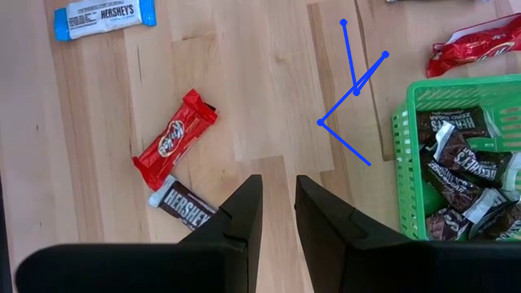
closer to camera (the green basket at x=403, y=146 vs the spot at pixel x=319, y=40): The green basket at x=403, y=146
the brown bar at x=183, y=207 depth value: 24 centimetres
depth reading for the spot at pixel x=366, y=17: 24 centimetres
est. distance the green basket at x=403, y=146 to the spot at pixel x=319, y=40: 12 centimetres
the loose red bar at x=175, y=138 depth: 23 centimetres
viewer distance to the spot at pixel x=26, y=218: 25 centimetres
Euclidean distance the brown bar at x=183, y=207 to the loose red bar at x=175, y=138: 6 centimetres
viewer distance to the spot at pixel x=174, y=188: 24 centimetres
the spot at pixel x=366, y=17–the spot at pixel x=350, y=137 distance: 11 centimetres
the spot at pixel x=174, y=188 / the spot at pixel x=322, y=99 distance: 16 centimetres
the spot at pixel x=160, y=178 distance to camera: 24 centimetres
